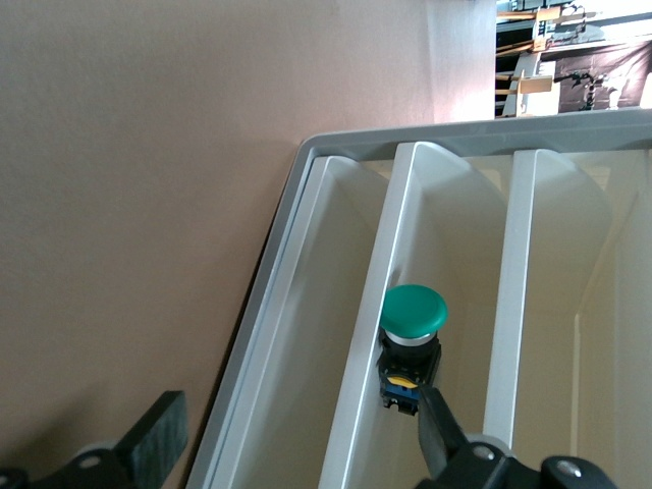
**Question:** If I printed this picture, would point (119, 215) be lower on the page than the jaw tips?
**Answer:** no

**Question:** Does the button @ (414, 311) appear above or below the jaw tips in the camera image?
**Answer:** above

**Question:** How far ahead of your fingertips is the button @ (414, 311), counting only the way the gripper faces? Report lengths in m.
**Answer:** 0.049

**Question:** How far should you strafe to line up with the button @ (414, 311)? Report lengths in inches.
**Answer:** right 2.2

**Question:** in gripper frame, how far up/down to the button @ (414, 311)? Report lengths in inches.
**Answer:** up 1.0

